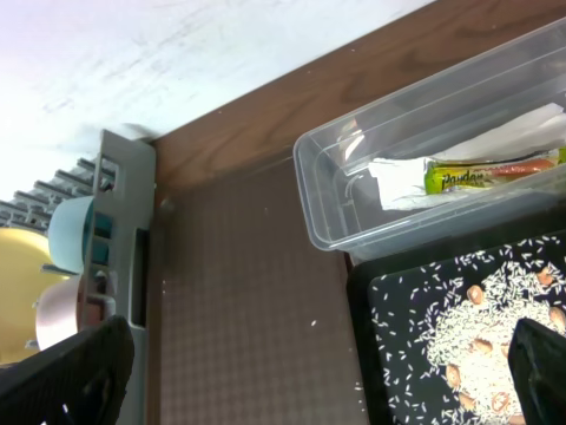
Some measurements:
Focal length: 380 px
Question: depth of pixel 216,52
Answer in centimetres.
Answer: approximately 54.7 cm

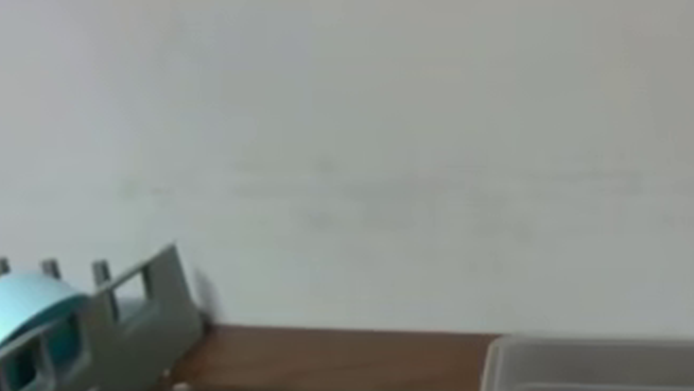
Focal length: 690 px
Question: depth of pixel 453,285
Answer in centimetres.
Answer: approximately 63.3 cm

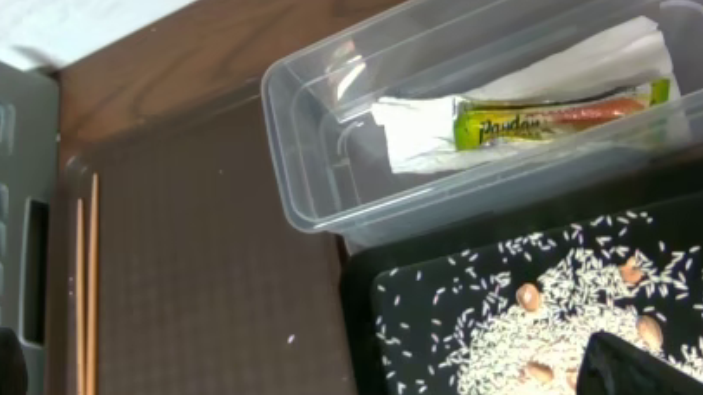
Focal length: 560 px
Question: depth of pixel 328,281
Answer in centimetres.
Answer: approximately 44.0 cm

